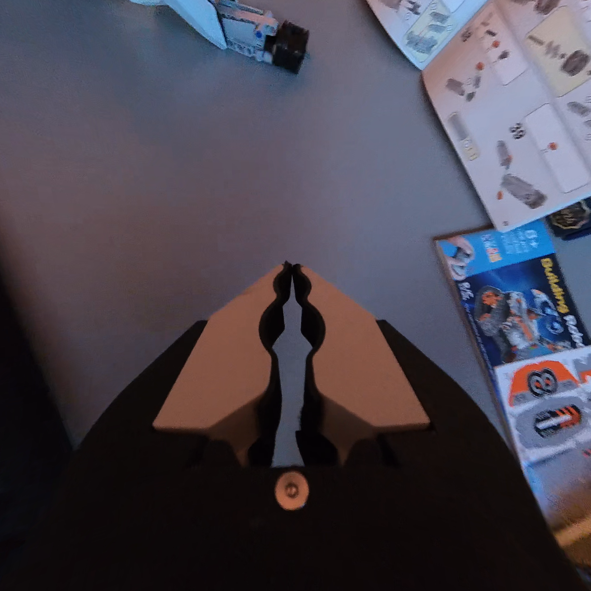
**Question:** How much farther from the camera is the spot at pixel (252, 54) than the spot at pixel (38, 363)?
**Answer:** 7.3 cm

**Question:** the depth at the spot at pixel (321, 422)?
**Answer:** 7.3 cm

**Question:** Need depth of the spot at pixel (144, 39) from the camera.
**Answer:** 22.1 cm

**Question:** How far off is the spot at pixel (97, 364) from whoever took this picture?
**Answer:** 17.1 cm

**Question:** Range to the spot at pixel (384, 466)?
**Answer:** 5.9 cm

**Question:** Can you tell how far the spot at pixel (161, 14) is from the camera?
**Answer:** 22.9 cm

